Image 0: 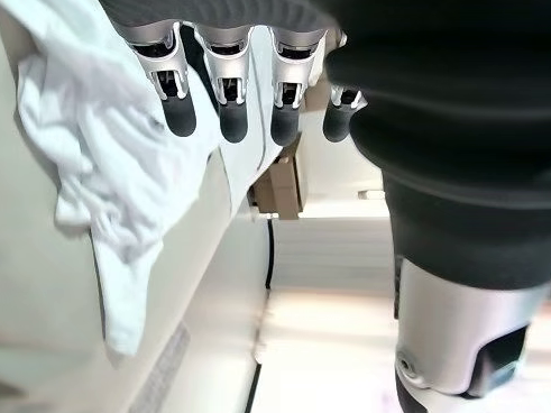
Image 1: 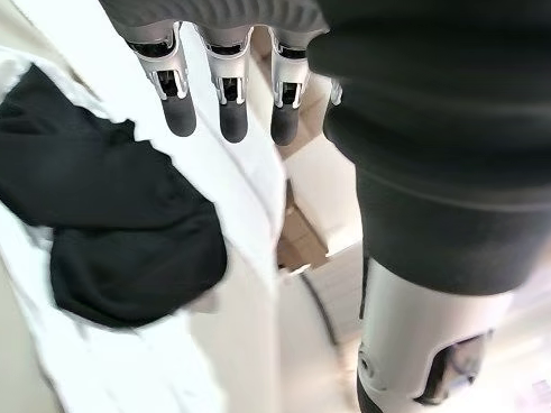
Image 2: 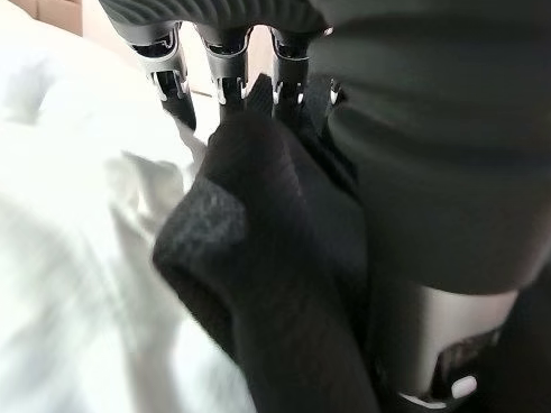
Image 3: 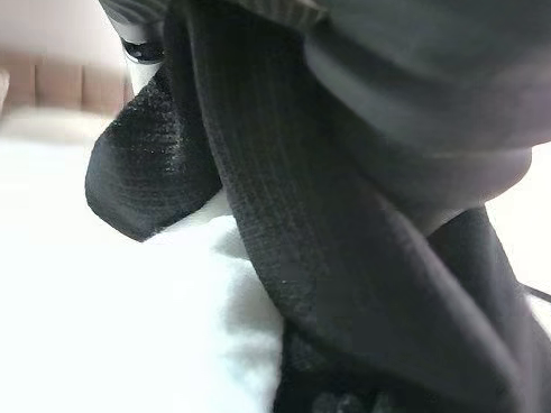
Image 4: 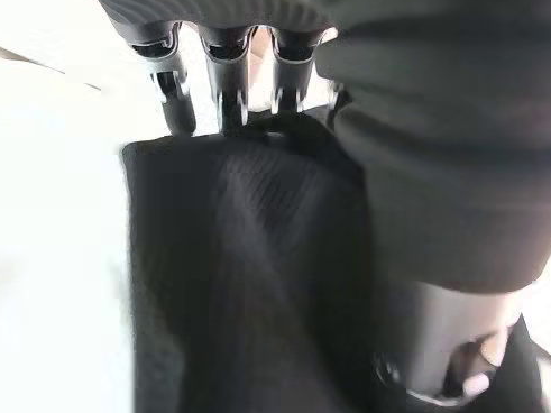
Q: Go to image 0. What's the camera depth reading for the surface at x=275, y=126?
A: ~18.3 centimetres
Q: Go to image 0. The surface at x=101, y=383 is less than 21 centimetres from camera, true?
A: no
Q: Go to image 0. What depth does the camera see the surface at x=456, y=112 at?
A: ~5.5 centimetres
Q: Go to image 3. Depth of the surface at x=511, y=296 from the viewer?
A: ~7.6 centimetres
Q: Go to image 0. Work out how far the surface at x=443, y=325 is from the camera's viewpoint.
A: ~7.7 centimetres
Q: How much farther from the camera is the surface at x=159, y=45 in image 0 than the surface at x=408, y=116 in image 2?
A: 5.4 centimetres
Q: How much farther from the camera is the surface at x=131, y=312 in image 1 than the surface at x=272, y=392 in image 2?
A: 27.7 centimetres
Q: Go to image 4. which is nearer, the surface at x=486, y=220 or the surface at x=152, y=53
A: the surface at x=486, y=220
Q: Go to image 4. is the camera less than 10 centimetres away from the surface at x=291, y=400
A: yes
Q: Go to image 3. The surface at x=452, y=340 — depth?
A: ~6.6 centimetres
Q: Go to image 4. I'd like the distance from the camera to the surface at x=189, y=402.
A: ~7.3 centimetres
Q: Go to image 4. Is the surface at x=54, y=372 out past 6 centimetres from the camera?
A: yes
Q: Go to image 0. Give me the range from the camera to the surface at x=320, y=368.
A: ~219.4 centimetres
